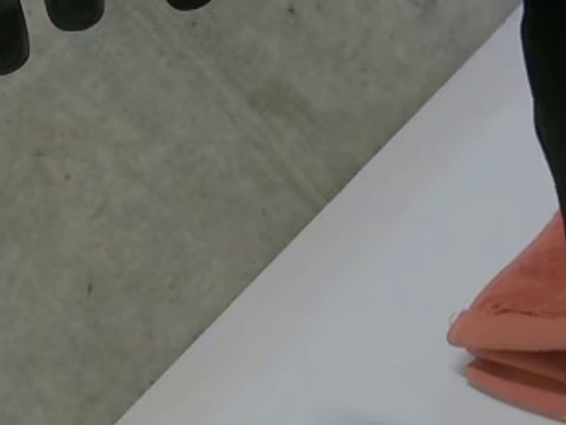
I'm checking: the spot at 440,109 further than 340 millimetres from the camera? (Y/N)
Answer: Y.
What distance separates the spot at 304,361 from the camera?
Answer: 432 millimetres.
How far does the camera sit from the spot at 151,81?
Answer: 634 millimetres.
Distance of the spot at 92,133 from the lens?
Answer: 615 millimetres.
What distance is the spot at 258,361 from the camera at?
Answer: 482 millimetres.
Checking: how far is the spot at 136,164 from my camera right now?
Answer: 627 millimetres.
Estimate how far from the lens the spot at 74,256 is.
Answer: 605 millimetres.
